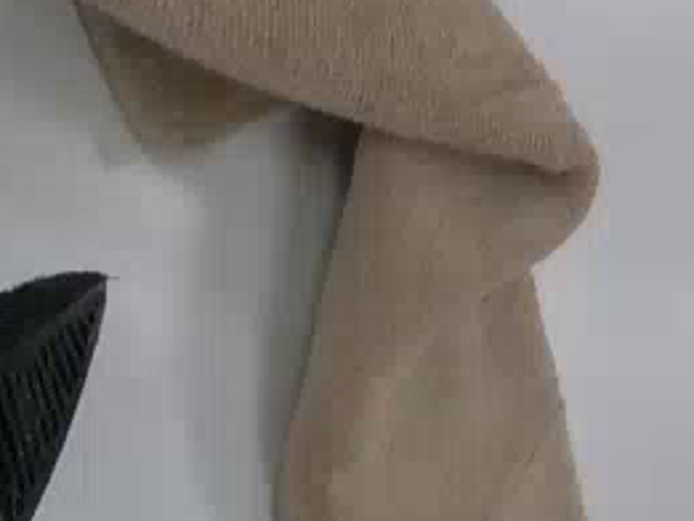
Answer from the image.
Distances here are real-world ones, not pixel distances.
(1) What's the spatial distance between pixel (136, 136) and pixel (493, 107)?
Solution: 100 mm
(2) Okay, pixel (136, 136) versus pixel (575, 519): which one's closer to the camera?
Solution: Pixel (136, 136)
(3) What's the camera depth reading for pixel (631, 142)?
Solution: 489 mm
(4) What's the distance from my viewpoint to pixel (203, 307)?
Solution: 304 mm
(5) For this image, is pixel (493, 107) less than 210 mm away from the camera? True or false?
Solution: False
